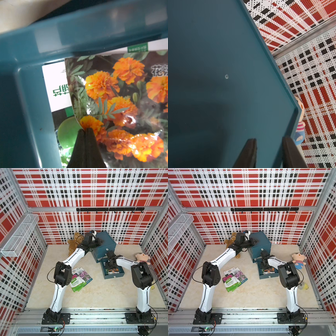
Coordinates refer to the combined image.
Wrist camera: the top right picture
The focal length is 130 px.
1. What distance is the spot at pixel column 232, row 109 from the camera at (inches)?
4.8 inches
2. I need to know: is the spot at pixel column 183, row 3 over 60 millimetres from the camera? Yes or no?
yes
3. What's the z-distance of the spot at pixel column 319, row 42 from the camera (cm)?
54.7 centimetres
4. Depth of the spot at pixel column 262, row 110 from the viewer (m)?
0.147 metres
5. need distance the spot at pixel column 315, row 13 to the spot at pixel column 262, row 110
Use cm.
44.1 centimetres
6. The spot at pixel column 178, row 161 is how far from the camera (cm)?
8.8 centimetres
